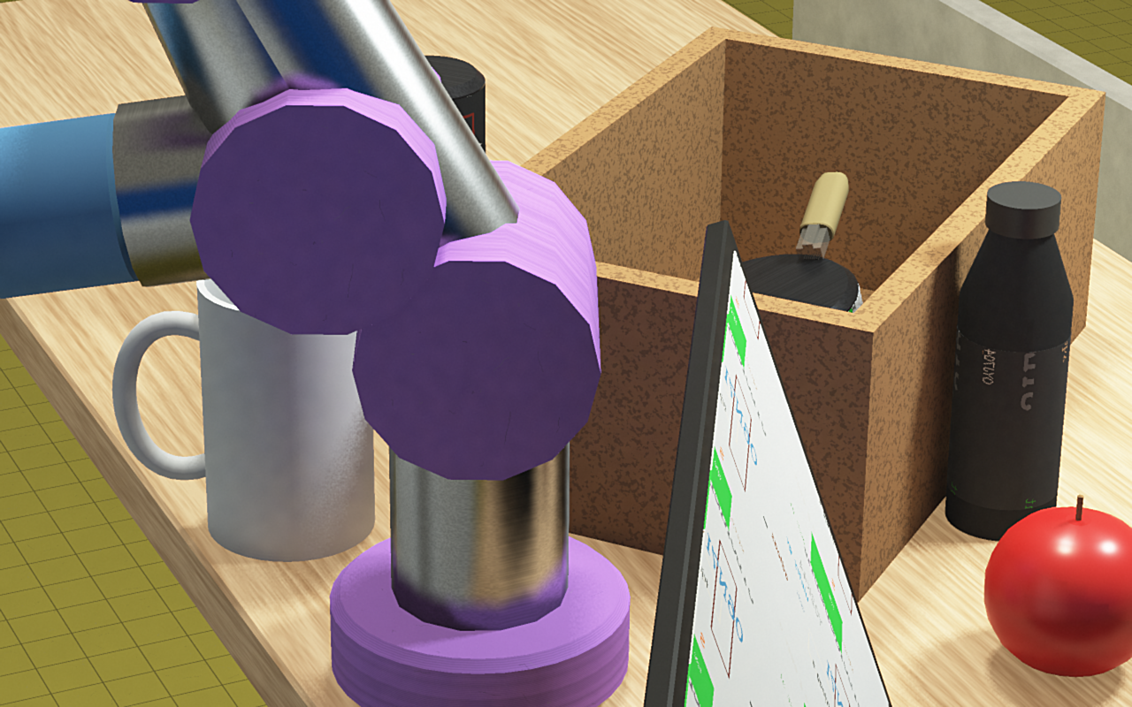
If you stretched a string from the plug at (822, 216) straight to the bottle at (1010, 367), how long would it be? Answer in m. Digits only. 0.18
Tell me if the bottle at (1010, 367) is beyond 3 meters from the camera. Yes or no? No.
How much distance separates the camera from the plug at (822, 216)? Answer in m. Digits only. 1.43
Kindly provide the distance between point (439, 398) and point (523, 598). Answer in m. Digits only. 0.10
